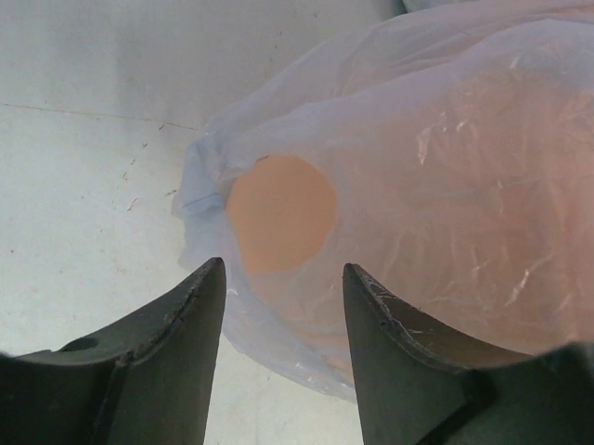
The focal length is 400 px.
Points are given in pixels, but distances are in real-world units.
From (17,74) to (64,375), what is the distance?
0.840ft

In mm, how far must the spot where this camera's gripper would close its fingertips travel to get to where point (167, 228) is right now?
160

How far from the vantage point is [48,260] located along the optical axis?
23.4cm

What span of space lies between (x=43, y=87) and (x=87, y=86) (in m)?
0.026

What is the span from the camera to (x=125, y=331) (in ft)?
0.274

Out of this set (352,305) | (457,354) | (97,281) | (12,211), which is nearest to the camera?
(457,354)

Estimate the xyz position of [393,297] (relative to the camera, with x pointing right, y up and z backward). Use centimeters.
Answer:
(2.6, -2.0, -10.8)

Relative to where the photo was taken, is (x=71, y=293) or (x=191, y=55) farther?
(x=191, y=55)

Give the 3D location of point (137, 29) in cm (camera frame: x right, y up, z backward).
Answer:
(-11.4, 13.8, -28.0)

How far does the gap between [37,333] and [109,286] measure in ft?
0.153

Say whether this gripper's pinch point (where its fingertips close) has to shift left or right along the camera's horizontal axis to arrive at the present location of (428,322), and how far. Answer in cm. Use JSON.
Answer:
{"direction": "right", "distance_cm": 3.5}

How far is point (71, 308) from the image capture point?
0.239 m

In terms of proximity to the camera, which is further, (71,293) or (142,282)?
(142,282)

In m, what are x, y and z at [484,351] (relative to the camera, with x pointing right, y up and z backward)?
(0.032, -0.022, -0.069)

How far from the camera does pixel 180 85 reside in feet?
0.977

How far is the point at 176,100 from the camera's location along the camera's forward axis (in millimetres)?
296

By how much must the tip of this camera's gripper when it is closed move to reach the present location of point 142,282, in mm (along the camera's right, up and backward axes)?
(-100, -22, -119)

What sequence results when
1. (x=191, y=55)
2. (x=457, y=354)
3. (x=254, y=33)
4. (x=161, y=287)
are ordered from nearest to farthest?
(x=457, y=354)
(x=161, y=287)
(x=191, y=55)
(x=254, y=33)

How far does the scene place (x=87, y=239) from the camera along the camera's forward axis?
0.249 meters

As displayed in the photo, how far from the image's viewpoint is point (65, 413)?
4.8 cm

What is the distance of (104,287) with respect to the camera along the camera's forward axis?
253 millimetres

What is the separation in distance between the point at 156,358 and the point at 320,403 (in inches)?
12.86

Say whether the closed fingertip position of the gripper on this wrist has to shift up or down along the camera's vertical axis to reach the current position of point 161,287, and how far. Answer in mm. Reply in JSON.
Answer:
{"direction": "down", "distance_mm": 27}

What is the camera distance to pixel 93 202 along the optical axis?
0.828 feet

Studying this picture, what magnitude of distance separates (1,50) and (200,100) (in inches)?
5.03

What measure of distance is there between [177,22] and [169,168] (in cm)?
11.4

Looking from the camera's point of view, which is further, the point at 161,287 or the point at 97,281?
the point at 161,287
